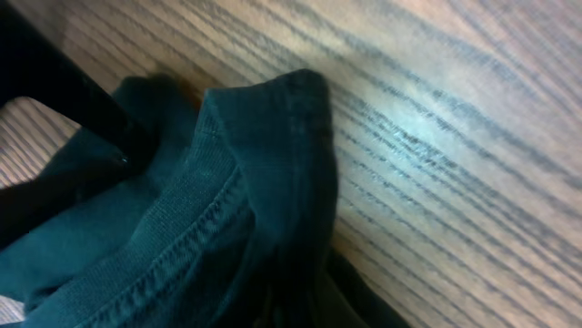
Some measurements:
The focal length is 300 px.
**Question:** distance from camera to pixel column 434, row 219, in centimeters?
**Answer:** 11.9 centimeters

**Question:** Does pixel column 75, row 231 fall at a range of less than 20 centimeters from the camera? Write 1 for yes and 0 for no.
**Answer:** 1

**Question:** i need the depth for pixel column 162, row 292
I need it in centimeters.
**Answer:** 11.3 centimeters

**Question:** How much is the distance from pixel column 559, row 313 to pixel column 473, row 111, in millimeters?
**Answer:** 87 millimeters

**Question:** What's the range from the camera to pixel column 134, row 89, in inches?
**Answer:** 4.7 inches

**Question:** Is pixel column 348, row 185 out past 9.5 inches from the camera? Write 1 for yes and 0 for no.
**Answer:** 0

